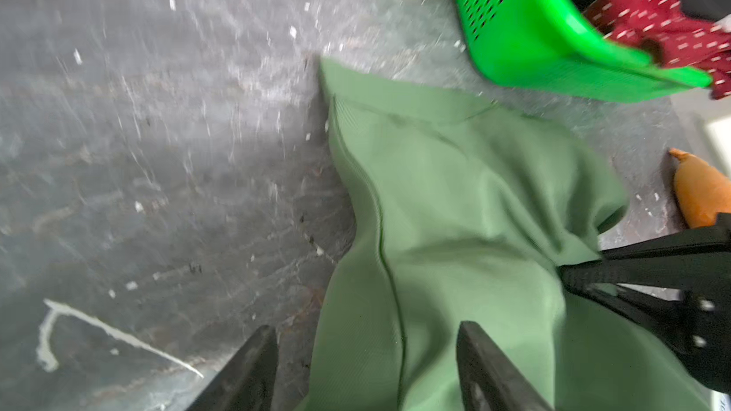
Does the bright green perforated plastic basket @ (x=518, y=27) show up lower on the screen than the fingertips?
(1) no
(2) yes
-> 1
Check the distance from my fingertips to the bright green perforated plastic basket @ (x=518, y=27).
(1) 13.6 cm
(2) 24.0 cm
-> 2
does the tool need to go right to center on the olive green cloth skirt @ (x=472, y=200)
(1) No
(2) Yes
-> 2
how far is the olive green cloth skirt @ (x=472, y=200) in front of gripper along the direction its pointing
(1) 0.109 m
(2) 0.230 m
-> 1
